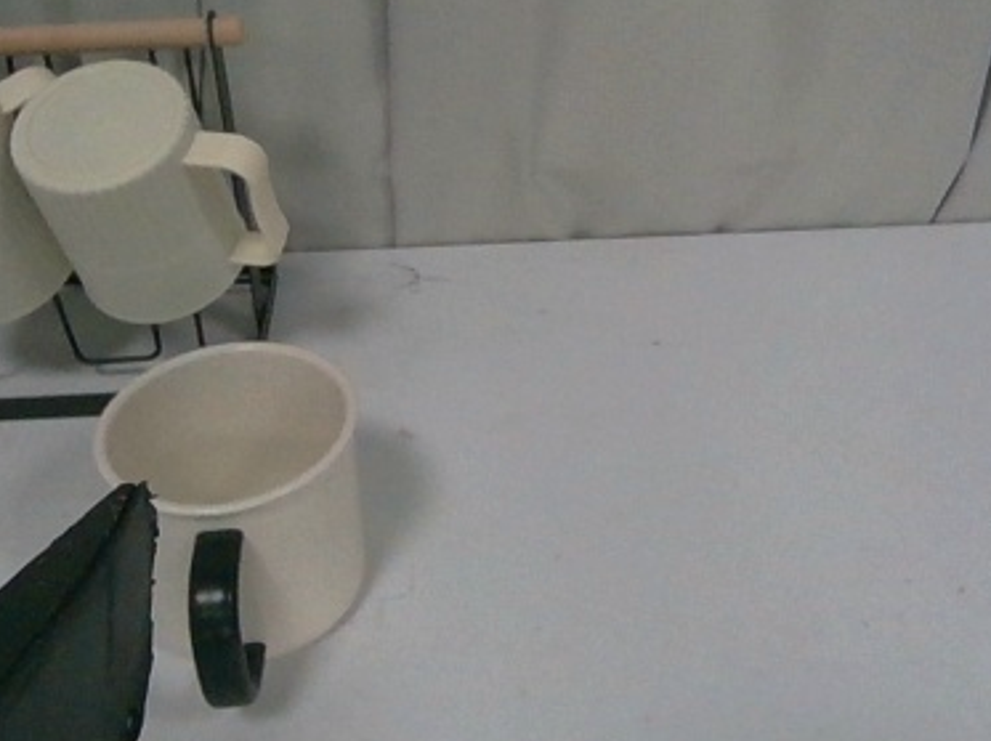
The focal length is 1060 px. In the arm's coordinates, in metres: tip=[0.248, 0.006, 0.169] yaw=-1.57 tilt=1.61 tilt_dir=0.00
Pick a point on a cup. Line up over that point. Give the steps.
Cup: pixel (235, 436)
Where the gripper would land: below the image
Offset right in the image ≈ -0.107 m
Offset up in the image ≈ 0.275 m
Image right, in the arm's axes = (cos(yaw), sin(yaw)) = (cos(-1.57), sin(-1.57)) = (0.001, -1.000)
Image up, in the arm's axes = (-sin(yaw), cos(yaw)) = (1.000, 0.001)
Move = offset right * image right + offset up * image up = -0.107 * (0.001, -1.000) + 0.275 * (1.000, 0.001) = (0.275, 0.107) m
Target = tip + move = (0.248, 0.006) + (0.275, 0.107) = (0.523, 0.113) m
Length of the move = sqrt(0.275^2 + 0.107^2) = 0.295 m
Lined up already (within 0.02 m)? 0.295 >= 0.02, so no
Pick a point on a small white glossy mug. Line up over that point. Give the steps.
Small white glossy mug: pixel (118, 160)
Where the gripper would land: below the image
Offset right in the image ≈ -0.147 m
Offset up in the image ≈ 0.314 m
Image right, in the arm's axes = (cos(yaw), sin(yaw)) = (cos(-1.57), sin(-1.57)) = (0.001, -1.000)
Image up, in the arm's axes = (-sin(yaw), cos(yaw)) = (1.000, 0.001)
Move = offset right * image right + offset up * image up = -0.147 * (0.001, -1.000) + 0.314 * (1.000, 0.001) = (0.314, 0.147) m
Target = tip + move = (0.248, 0.006) + (0.314, 0.147) = (0.562, 0.153) m
Length of the move = sqrt(0.314^2 + 0.147^2) = 0.347 m
Lined up already (within 0.02 m)? 0.347 >= 0.02, so no
